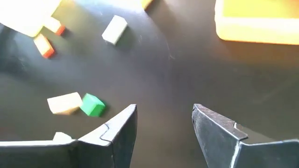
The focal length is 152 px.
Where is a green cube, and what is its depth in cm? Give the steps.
Location: (92, 105)
Opposite edges: (82, 101), (103, 111)
Apparent span = √((103 − 82)² + (111 − 101)²) = 23 px
Actual span ≈ 4.7 cm
Distance from the camera = focal length × actual span / apparent span = 152 × 4.7 / 23 = 31.1 cm
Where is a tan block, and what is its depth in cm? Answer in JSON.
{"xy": [64, 103], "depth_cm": 33.3}
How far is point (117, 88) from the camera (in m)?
0.326
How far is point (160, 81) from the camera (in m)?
0.305
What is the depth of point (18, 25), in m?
0.412
